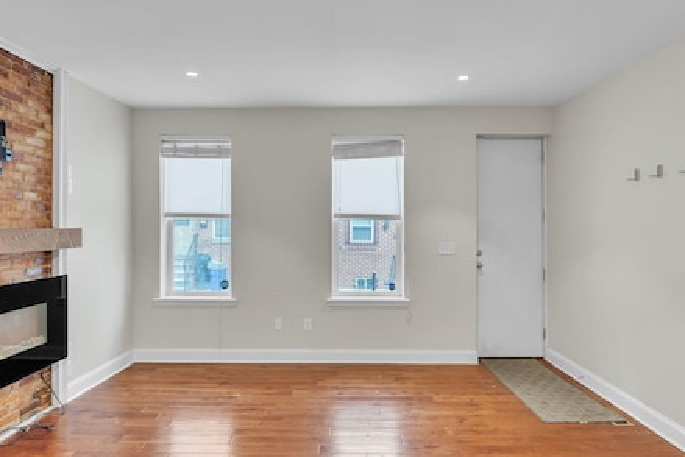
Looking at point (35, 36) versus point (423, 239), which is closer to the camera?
point (35, 36)

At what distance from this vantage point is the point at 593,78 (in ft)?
12.3

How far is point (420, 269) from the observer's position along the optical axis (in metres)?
4.70

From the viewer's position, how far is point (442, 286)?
185 inches

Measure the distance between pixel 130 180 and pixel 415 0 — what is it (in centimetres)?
347

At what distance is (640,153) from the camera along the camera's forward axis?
332 centimetres

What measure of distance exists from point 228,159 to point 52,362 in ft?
7.83

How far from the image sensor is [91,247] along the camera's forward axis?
13.0 ft

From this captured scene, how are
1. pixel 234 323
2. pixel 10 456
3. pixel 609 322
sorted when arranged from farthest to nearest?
pixel 234 323, pixel 609 322, pixel 10 456

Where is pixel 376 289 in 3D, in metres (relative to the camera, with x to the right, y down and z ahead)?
(0.36, 0.64, 4.78)

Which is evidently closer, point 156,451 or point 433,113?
point 156,451

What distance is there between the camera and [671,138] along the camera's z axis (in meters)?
3.00

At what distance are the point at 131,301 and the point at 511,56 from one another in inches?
163

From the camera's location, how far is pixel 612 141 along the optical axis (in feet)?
12.0

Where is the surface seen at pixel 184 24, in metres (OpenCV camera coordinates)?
(-0.93, -1.21, 2.72)

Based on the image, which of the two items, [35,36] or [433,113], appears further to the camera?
[433,113]

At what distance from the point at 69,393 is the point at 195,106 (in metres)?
2.83

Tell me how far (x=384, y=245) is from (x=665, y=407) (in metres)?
2.64

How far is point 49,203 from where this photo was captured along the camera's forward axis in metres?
3.53

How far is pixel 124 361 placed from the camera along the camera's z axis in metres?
4.51

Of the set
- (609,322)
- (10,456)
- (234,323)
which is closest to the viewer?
(10,456)

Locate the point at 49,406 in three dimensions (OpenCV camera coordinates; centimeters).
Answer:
(-225, 136, 350)

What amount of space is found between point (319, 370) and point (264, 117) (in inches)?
102
